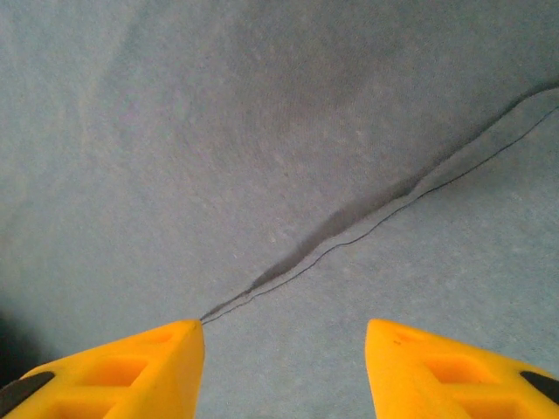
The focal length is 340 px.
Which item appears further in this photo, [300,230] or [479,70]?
[300,230]

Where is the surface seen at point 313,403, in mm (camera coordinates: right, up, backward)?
(17, -110, -189)

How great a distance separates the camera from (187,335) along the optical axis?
0.262 feet

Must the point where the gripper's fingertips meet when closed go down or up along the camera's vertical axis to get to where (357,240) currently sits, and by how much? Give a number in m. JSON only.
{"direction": "up", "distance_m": 0.021}

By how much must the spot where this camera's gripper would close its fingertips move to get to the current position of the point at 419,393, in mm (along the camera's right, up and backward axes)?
(24, 3, 34)

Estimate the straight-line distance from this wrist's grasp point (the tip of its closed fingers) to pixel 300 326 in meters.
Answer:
0.085

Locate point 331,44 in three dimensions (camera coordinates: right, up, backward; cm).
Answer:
(1.8, 5.9, -12.3)

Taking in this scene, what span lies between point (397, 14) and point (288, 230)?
0.309ft

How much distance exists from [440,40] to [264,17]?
6.4 cm

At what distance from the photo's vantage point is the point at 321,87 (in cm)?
13.0

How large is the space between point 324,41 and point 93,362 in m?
0.120

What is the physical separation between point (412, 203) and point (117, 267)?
18.4cm

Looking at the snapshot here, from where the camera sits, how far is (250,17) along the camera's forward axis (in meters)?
0.132

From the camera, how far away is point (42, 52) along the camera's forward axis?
0.597 ft

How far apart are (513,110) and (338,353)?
5.11 inches

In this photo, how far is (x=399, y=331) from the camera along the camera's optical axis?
82 millimetres

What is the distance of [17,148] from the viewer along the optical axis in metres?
0.219

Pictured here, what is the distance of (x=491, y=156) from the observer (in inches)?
4.52

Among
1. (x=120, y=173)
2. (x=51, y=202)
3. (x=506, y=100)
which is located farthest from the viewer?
(x=51, y=202)

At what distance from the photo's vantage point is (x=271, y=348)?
18.7 cm

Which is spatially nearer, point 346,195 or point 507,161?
point 507,161

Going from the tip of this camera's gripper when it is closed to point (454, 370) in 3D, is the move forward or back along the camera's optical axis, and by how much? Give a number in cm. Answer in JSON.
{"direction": "back", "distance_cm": 2.2}

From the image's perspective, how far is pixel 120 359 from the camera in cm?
7.0

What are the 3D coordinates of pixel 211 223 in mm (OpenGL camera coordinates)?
(-36, -9, -174)

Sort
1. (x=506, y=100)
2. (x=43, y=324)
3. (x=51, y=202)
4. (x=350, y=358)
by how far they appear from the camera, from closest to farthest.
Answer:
1. (x=506, y=100)
2. (x=350, y=358)
3. (x=51, y=202)
4. (x=43, y=324)

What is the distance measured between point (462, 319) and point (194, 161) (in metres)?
0.137

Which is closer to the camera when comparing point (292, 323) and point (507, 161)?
point (507, 161)
